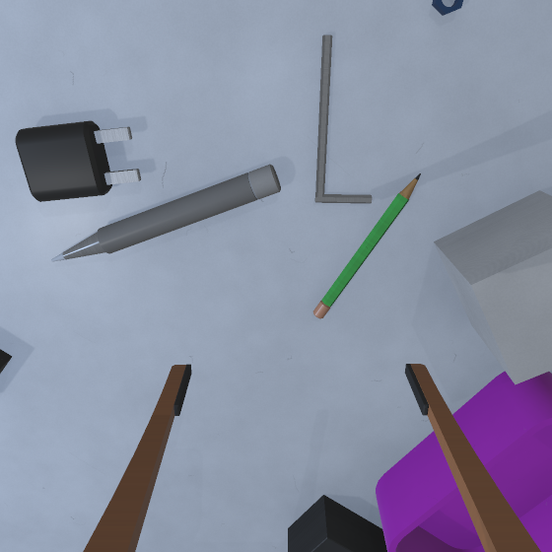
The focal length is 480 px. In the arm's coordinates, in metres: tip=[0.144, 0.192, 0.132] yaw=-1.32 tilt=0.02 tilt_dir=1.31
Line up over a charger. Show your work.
Charger: pixel (70, 160)
Going straight down, the gripper lands at: (294, 255)
Error right in the image ≈ -0.117 m
Error up in the image ≈ 0.060 m
Image right, in the arm's axes = (cos(yaw), sin(yaw)) = (cos(-1.32), sin(-1.32)) = (0.248, -0.969)
Image up, in the arm's axes = (-sin(yaw), cos(yaw)) = (0.969, 0.248)
Move = error right * image right + error up * image up = -0.117 * (0.248, -0.969) + 0.060 * (0.969, 0.248) = (0.029, 0.128) m
New position = tip + move = (0.144, 0.192) + (0.029, 0.128) = (0.173, 0.320) m
Length of the move = sqrt(0.029^2 + 0.128^2) = 0.131 m
Lined up to begin with (within 0.02 m)? 0.131 >= 0.02, so no
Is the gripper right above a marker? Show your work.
Marker: pixel (178, 213)
Going straight down, the gripper lands at: (294, 255)
Error right in the image ≈ -0.063 m
Error up in the image ≈ 0.031 m
Image right, in the arm's axes = (cos(yaw), sin(yaw)) = (cos(-1.32), sin(-1.32)) = (0.248, -0.969)
Image up, in the arm's axes = (-sin(yaw), cos(yaw)) = (0.969, 0.248)
Move = error right * image right + error up * image up = -0.063 * (0.248, -0.969) + 0.031 * (0.969, 0.248) = (0.014, 0.069) m
New position = tip + move = (0.144, 0.192) + (0.014, 0.069) = (0.158, 0.261) m
Length of the move = sqrt(0.014^2 + 0.069^2) = 0.070 m
Lined up (within 0.02 m)? 0.070 >= 0.02, so no
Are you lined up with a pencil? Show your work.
Pencil: pixel (365, 248)
Going straight down, the gripper lands at: (294, 255)
Error right in the image ≈ 0.041 m
Error up in the image ≈ 0.007 m
Image right, in the arm's axes = (cos(yaw), sin(yaw)) = (cos(-1.32), sin(-1.32)) = (0.248, -0.969)
Image up, in the arm's axes = (-sin(yaw), cos(yaw)) = (0.969, 0.248)
Move = error right * image right + error up * image up = 0.041 * (0.248, -0.969) + 0.007 * (0.969, 0.248) = (0.017, -0.038) m
New position = tip + move = (0.144, 0.192) + (0.017, -0.038) = (0.161, 0.154) m
Length of the move = sqrt(0.017^2 + (-0.038)^2) = 0.042 m
Lined up (within 0.02 m)? 0.042 >= 0.02, so no
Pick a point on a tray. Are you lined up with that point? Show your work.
Tray: pixel (492, 440)
Going straight down, the gripper lands at: (294, 255)
Error right in the image ≈ 0.119 m
Error up in the image ≈ -0.103 m
Image right, in the arm's axes = (cos(yaw), sin(yaw)) = (cos(-1.32), sin(-1.32)) = (0.248, -0.969)
Image up, in the arm's axes = (-sin(yaw), cos(yaw)) = (0.969, 0.248)
Move = error right * image right + error up * image up = 0.119 * (0.248, -0.969) + (-0.103) * (0.969, 0.248) = (-0.070, -0.141) m
New position = tip + move = (0.144, 0.192) + (-0.070, -0.141) = (0.074, 0.051) m
Length of the move = sqrt((-0.070)^2 + (-0.141)^2) = 0.157 m
Lined up (within 0.02 m)? 0.157 >= 0.02, so no
